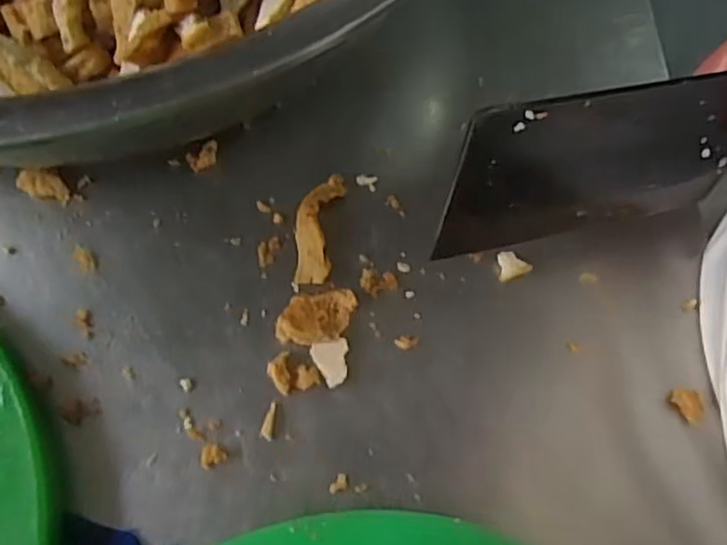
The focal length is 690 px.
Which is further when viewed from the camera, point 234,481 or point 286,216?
point 286,216

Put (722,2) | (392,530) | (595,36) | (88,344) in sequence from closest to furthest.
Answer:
1. (392,530)
2. (88,344)
3. (595,36)
4. (722,2)

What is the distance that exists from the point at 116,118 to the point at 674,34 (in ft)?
6.830

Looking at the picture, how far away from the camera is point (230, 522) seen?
40.2 centimetres

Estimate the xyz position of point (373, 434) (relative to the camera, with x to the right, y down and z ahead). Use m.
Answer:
(0.006, 0.100, 0.424)

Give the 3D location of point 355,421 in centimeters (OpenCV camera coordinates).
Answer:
(-0.5, 9.2, 42.4)

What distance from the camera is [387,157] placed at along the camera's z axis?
0.491 meters

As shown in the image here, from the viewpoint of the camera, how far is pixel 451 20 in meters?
0.495

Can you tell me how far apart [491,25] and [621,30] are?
10.4 cm

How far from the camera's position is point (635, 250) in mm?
465

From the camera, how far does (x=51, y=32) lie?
0.377m

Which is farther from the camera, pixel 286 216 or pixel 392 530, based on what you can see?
pixel 286 216

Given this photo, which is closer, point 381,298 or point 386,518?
point 386,518

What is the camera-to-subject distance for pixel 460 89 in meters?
0.508

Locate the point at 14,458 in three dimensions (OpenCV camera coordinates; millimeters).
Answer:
(-194, 104, 384)

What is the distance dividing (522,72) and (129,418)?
366mm

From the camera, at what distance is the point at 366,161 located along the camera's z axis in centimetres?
48.8

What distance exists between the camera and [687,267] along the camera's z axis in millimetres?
466

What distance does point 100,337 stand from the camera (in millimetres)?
430

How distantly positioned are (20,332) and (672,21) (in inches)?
80.26

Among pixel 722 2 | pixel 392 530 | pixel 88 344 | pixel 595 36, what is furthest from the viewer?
pixel 722 2

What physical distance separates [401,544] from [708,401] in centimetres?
22.0

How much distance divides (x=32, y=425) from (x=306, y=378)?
6.24 inches
